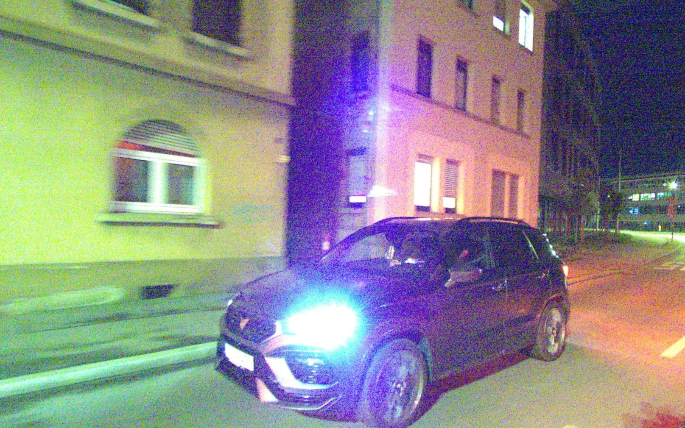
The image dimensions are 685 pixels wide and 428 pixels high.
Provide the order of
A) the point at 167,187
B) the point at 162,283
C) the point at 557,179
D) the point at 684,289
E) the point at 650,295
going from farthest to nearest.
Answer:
1. the point at 557,179
2. the point at 684,289
3. the point at 650,295
4. the point at 167,187
5. the point at 162,283

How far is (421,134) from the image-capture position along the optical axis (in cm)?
1174

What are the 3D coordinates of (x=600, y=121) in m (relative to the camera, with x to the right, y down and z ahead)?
(29.14, -10.03, 47.21)

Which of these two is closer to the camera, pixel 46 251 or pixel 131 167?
pixel 46 251

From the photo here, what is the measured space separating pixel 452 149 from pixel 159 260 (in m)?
8.88

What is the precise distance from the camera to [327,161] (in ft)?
41.2

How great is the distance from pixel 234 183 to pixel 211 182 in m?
0.46

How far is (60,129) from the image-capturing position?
6.23m

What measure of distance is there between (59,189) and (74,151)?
1.92 feet

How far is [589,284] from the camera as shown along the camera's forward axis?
1063 cm

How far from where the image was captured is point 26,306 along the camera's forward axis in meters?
5.96

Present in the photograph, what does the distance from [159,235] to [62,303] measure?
1657 mm

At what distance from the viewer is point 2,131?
5806 mm

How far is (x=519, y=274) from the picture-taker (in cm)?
424

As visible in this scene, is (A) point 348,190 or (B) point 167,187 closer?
(B) point 167,187

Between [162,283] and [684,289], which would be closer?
[162,283]

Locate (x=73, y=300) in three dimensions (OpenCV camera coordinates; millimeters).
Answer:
(-4009, 1239, 6323)

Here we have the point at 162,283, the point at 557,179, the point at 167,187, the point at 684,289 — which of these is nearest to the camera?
the point at 162,283

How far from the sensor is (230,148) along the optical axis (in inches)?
315

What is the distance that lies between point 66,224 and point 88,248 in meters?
0.45

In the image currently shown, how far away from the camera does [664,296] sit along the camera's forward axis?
355 inches

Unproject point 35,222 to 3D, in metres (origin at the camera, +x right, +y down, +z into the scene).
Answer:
(-4.37, 0.12, 6.07)

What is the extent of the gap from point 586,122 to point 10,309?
44446mm
